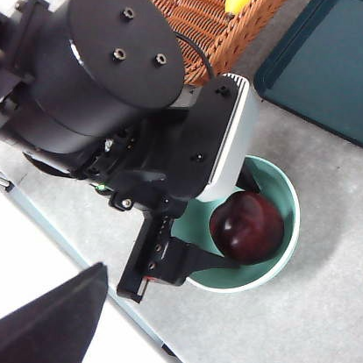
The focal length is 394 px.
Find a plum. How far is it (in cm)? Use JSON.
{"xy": [247, 227], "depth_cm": 31.7}
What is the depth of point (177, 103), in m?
0.239
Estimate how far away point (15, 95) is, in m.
0.183
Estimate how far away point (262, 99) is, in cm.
43.6
